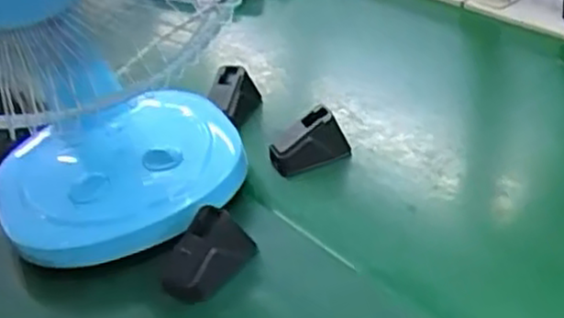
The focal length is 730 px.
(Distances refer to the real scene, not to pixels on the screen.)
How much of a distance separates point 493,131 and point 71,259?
1.582 feet

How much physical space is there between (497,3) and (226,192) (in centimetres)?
43.4

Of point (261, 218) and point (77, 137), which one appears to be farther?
point (77, 137)

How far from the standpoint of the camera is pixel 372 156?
66.1cm

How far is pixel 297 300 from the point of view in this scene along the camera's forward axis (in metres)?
0.523

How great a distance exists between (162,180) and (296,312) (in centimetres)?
16.7

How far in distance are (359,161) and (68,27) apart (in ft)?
0.925

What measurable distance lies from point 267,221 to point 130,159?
11.9 centimetres

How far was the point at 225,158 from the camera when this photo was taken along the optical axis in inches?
25.09

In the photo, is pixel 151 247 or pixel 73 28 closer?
pixel 73 28

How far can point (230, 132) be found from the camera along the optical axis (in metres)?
0.677

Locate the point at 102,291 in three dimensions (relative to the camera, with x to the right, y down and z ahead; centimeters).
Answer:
(-13.4, 10.2, 57.8)

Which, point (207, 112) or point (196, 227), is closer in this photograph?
point (196, 227)

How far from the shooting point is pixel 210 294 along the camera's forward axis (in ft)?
1.759

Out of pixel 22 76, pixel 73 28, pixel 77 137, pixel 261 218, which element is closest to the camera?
pixel 73 28

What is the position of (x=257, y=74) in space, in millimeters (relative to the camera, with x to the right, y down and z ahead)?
(-25, -93, 838)

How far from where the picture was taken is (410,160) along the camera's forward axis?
66.1 cm

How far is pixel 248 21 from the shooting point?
95.7 cm

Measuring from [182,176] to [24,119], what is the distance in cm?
11.9

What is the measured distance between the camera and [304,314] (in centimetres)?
50.4

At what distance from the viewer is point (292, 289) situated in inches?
21.14

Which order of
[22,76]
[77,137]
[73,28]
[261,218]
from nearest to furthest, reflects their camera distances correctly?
[73,28]
[22,76]
[261,218]
[77,137]

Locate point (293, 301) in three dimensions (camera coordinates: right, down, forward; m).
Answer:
(0.008, 0.102, 0.522)
